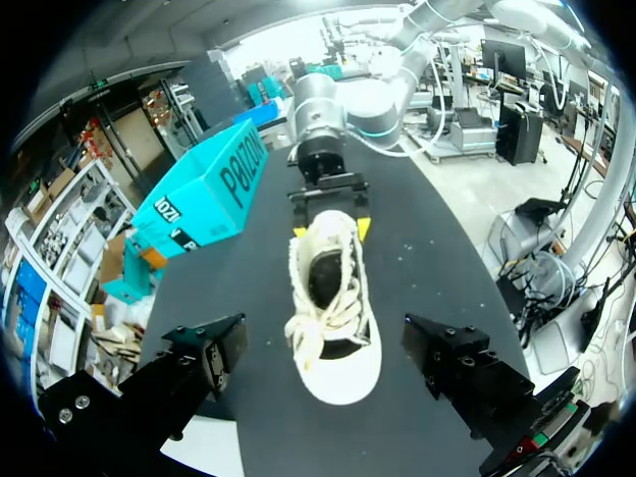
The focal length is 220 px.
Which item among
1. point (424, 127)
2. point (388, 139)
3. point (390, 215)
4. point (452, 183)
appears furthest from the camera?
point (424, 127)

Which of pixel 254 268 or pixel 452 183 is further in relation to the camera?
pixel 452 183

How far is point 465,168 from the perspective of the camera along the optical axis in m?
1.450

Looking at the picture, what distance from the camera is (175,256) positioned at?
1.620 feet

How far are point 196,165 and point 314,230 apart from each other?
25.31 inches

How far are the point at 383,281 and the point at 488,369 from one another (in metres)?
0.237

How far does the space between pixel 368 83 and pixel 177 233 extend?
545 mm

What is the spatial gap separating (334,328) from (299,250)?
9.3 centimetres

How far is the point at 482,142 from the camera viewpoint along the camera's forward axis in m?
1.381

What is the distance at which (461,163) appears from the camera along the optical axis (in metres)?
1.512

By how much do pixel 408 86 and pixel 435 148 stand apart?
1.536 meters

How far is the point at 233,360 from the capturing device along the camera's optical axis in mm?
86

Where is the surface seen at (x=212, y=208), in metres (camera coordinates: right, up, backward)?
(-0.213, 0.062, -0.396)

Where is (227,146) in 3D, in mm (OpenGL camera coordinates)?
(-214, 219, -445)

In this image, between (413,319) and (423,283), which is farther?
(423,283)

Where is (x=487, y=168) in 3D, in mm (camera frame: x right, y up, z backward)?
(1469, 631, -1378)

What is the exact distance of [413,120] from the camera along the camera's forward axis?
2267 millimetres

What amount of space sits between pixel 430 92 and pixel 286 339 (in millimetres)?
3477

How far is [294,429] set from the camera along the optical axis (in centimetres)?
17.8

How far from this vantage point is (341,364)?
0.583ft

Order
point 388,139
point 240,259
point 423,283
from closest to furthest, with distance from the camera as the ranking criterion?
point 423,283
point 240,259
point 388,139

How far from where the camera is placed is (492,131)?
129.7 centimetres

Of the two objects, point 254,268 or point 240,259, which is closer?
point 254,268
